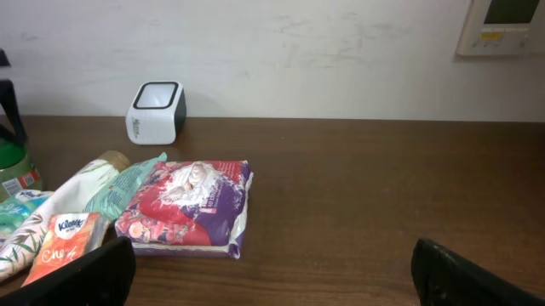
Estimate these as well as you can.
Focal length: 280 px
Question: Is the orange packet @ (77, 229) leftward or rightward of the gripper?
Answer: Left.

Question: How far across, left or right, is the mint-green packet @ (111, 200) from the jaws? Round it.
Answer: 18 centimetres left.

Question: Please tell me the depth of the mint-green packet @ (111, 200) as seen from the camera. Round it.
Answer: 31 centimetres.

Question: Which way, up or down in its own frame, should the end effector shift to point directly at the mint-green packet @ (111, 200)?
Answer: Down.

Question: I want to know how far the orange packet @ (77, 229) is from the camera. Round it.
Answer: 27 centimetres.

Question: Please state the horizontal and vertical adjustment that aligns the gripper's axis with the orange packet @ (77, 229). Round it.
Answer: 19 centimetres left / 11 centimetres down.

